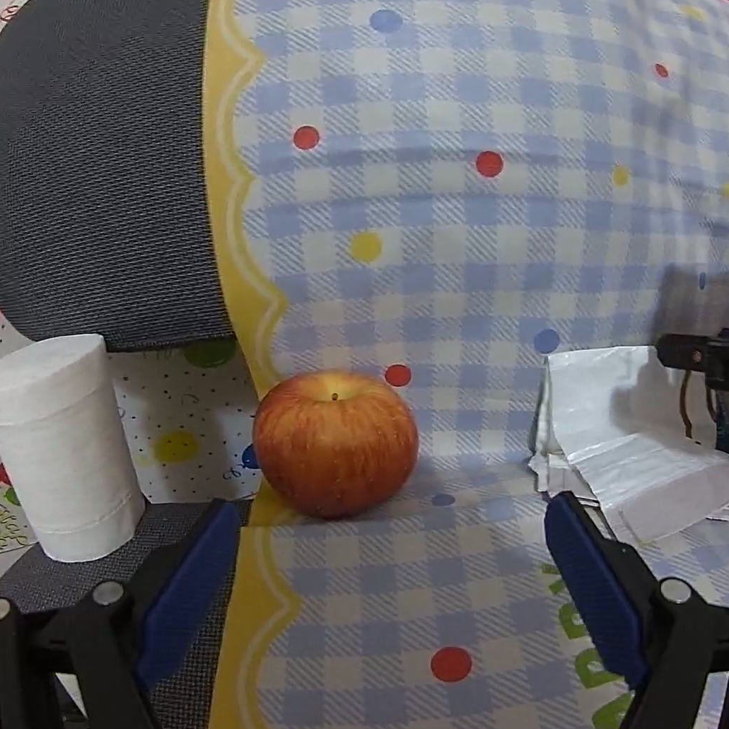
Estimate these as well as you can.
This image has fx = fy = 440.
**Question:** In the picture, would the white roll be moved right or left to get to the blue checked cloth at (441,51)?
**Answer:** right

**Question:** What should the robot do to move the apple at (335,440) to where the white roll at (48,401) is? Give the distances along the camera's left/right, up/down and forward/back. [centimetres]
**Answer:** 12.5 cm to the left, then 1.7 cm up, then 4.2 cm back

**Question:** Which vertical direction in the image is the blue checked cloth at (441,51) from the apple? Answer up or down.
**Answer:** up

